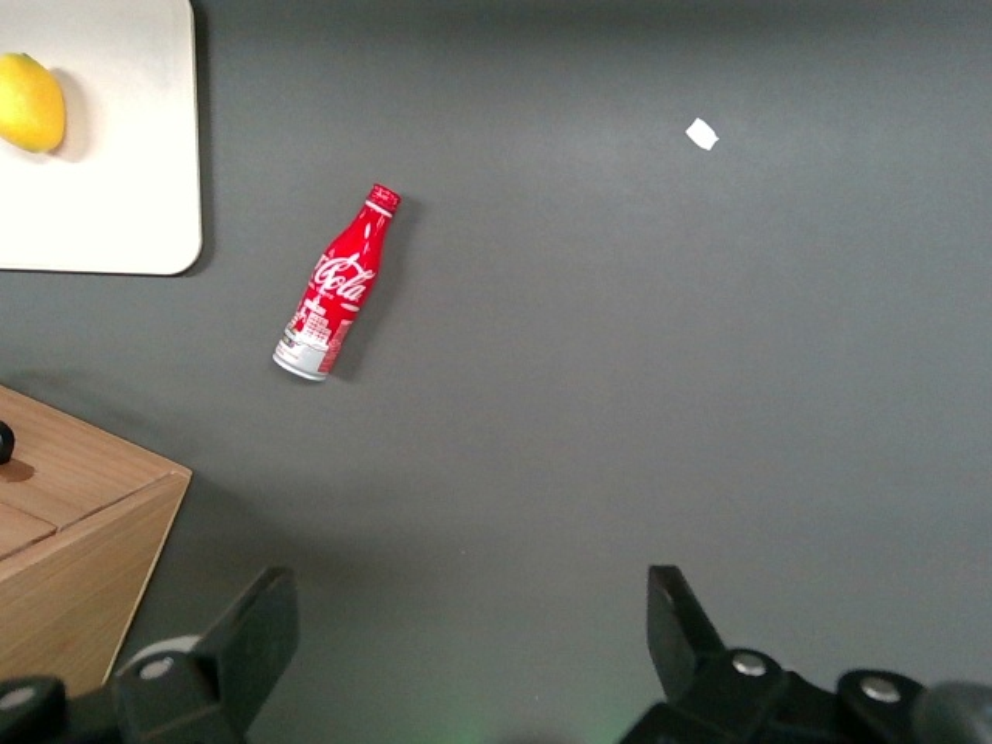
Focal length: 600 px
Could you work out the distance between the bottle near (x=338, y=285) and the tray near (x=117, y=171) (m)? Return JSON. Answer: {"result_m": 0.250}
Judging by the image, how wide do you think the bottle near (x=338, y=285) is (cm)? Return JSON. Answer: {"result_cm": 5.2}
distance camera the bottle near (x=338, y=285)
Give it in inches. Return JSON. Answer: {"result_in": 21.0}
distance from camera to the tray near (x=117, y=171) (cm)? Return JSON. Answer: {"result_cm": 56.2}
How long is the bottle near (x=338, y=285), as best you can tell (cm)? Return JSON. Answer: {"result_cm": 18.9}
